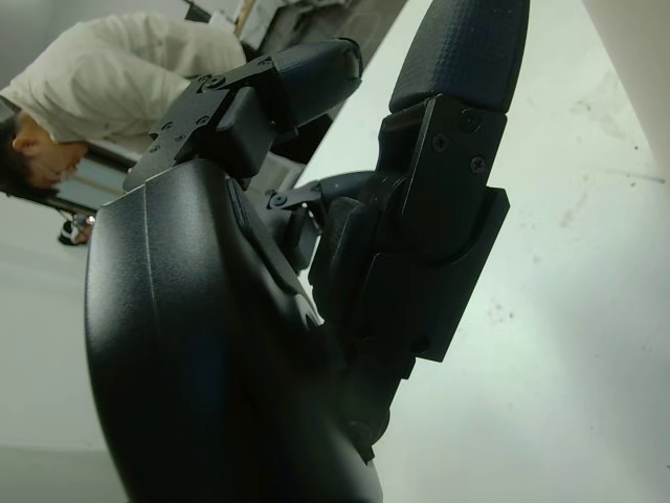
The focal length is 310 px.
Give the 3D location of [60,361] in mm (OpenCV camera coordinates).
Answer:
(-1111, 489, 1276)

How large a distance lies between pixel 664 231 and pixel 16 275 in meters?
2.062

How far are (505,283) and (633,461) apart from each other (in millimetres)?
99

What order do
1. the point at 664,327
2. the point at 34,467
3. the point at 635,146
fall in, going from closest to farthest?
the point at 664,327 < the point at 635,146 < the point at 34,467

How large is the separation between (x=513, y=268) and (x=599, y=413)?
8.2 centimetres

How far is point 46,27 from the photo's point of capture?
5.647 feet

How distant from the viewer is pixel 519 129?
22.1 centimetres

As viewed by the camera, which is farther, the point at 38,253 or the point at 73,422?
the point at 38,253

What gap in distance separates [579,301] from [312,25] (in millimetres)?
2229

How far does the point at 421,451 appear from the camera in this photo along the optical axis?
0.665 feet

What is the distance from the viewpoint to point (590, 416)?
0.467 feet

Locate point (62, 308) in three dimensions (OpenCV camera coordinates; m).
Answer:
(-1.261, 0.310, 1.467)

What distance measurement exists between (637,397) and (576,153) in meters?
0.133

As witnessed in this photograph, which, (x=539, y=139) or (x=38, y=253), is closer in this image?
(x=539, y=139)

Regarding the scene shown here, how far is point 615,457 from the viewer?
0.429ft

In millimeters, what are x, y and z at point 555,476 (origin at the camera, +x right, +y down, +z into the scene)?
(109, 111, 145)

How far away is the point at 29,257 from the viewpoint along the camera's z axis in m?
1.537

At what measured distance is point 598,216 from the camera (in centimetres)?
16.6

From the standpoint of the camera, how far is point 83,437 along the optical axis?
1.121 m

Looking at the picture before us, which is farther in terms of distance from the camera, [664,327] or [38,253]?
[38,253]

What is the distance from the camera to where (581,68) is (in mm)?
196

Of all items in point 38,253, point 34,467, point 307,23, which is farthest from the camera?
point 307,23

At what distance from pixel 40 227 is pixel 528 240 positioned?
2.303 m
